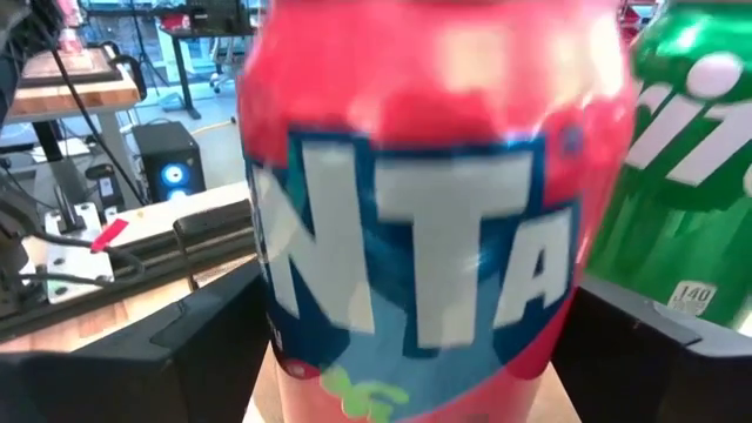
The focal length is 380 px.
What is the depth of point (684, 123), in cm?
10.9
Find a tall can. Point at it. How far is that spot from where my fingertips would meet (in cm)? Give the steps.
Where the fingertips would meet: at (410, 273), depth: about 10.9 cm
Tall can: at (435, 121), depth: about 5.2 cm
Forward = object depth - fingertip depth = 5.2 - 10.9 = -5.7 cm
Right of the fingertips: about -0.2 cm
Down from the fingertips: about -3.0 cm
Straight-line distance = sqrt(forward^2 + right^2 + down^2) = sqrt((-5.7)^2 + (-0.2)^2 + (-3.0)^2) = 6.4 cm
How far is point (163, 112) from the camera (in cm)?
345.7
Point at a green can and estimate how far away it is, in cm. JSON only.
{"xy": [672, 242], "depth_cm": 12.1}
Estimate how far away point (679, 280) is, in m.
0.124
